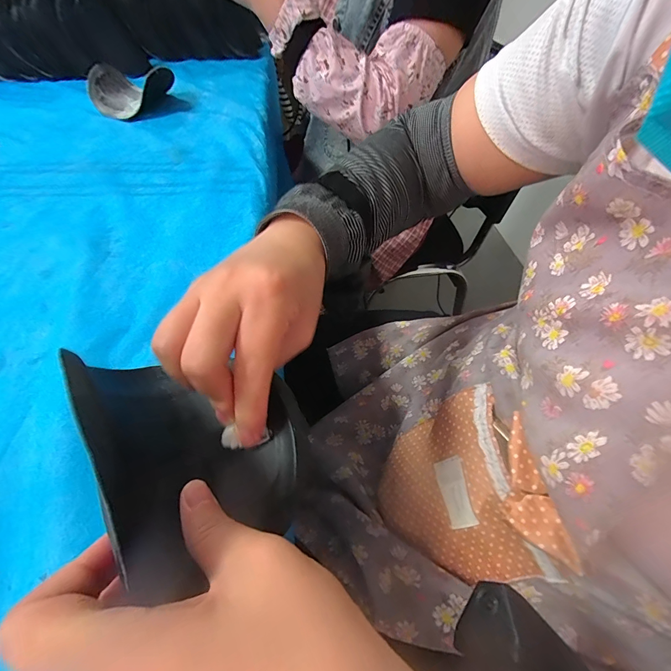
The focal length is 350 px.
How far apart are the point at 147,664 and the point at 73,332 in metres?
0.22

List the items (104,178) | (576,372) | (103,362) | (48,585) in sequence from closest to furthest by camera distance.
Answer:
(48,585), (576,372), (103,362), (104,178)

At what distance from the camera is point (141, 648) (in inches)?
3.95

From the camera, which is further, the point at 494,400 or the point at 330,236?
the point at 494,400

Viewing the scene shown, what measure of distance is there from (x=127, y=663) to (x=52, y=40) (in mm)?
835

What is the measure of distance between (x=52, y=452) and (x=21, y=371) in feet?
0.26

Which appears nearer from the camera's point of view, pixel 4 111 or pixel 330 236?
pixel 330 236

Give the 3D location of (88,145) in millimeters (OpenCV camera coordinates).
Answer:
(-318, -245, 456)

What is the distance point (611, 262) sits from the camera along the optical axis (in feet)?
0.67

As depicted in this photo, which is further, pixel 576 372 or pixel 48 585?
pixel 576 372

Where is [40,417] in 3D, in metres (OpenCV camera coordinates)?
(-0.174, 0.048, 0.208)

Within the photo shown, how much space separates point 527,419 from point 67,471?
0.28 m

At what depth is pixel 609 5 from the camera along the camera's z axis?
0.658 feet

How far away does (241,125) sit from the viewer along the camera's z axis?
52.6 centimetres

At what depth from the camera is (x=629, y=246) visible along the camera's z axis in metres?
0.19

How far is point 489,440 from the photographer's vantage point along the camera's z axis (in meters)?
0.27

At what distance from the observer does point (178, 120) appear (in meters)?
0.53

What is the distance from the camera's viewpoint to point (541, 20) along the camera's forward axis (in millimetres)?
244

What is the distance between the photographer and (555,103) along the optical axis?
0.24 metres

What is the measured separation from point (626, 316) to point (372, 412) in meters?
0.33

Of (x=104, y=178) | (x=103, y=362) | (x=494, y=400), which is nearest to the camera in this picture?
(x=103, y=362)

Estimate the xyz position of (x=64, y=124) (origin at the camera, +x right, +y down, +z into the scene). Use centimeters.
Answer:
(-37.0, -28.8, 48.3)

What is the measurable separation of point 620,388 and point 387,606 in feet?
0.84
